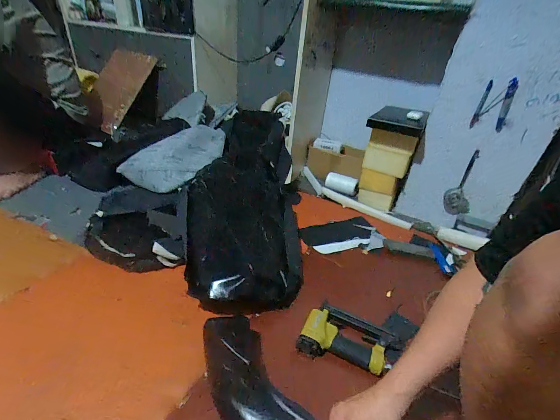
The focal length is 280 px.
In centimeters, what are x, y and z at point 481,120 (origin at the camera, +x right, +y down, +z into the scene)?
(64.7, -28.7, 89.1)

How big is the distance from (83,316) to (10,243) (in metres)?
0.357

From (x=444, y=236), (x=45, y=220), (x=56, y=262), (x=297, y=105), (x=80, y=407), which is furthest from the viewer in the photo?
(x=297, y=105)

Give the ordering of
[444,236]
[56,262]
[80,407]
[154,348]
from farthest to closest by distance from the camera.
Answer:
[444,236], [56,262], [154,348], [80,407]

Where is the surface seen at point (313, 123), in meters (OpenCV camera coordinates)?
(0.164, -0.428, 1.376)

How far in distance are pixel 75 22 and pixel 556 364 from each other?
2.095m

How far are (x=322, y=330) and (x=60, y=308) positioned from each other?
56.0cm

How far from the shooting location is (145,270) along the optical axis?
690mm

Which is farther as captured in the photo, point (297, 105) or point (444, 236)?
point (297, 105)

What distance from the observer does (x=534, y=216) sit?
899 millimetres

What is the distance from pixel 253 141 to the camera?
4.020 feet

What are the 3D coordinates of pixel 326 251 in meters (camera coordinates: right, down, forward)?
(0.139, 0.125, 0.835)

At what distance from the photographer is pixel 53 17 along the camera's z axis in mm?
1353

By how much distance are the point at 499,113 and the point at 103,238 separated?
1.213 metres

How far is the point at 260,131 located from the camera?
3.869ft

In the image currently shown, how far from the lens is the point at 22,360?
500 millimetres

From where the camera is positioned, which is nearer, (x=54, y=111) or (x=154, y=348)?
(x=154, y=348)

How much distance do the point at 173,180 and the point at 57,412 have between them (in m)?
0.663

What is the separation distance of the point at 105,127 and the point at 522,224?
158.2 centimetres

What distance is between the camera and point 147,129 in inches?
48.17

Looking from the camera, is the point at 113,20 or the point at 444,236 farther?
the point at 113,20

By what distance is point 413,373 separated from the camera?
1.161 ft

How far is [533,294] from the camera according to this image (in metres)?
0.215
